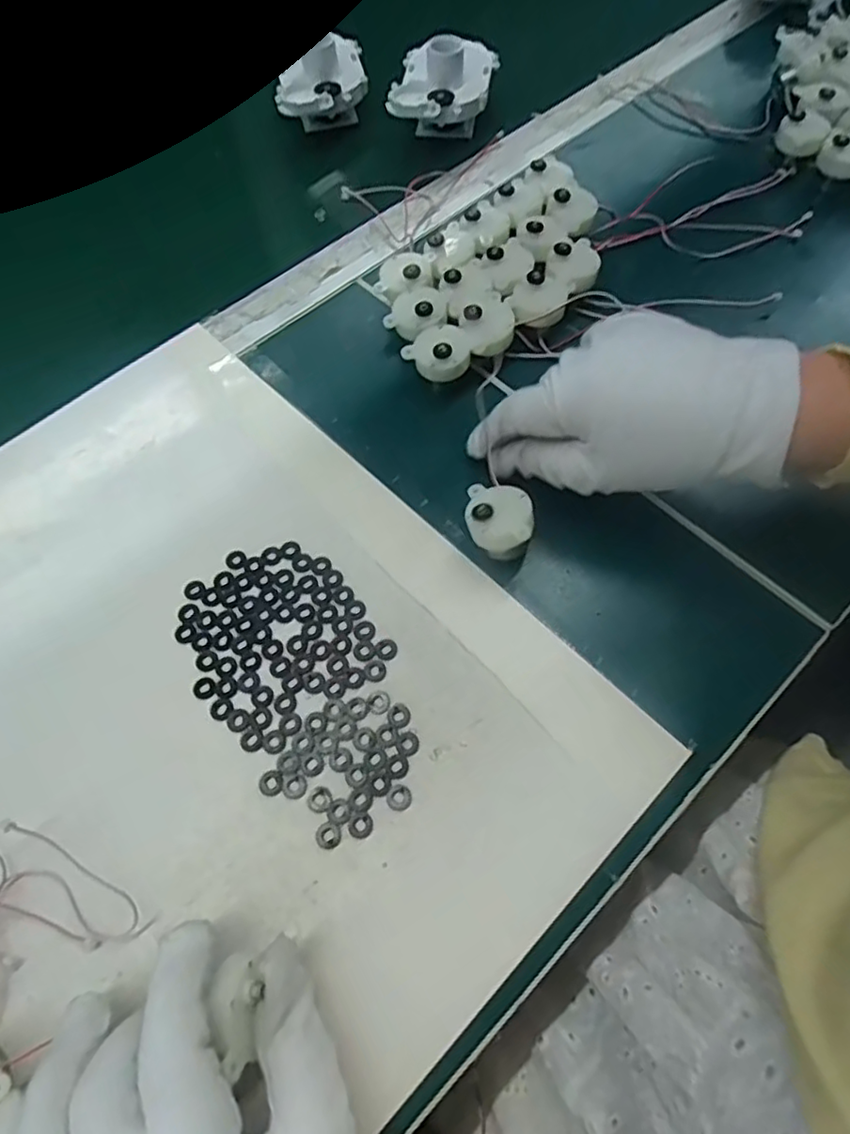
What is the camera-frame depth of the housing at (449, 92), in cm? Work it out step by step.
Opposite edges: (463, 38), (420, 137)
Real span across the line of sight ≈ 8.1 cm
Span in the image = sqrt((463 - 420)^2 + (137 - 38)^2) = 108 px
Focal length ≈ 620 px
Depth = focal length * real span / span in the image = 620 * 8.1 / 108 = 46.5 cm
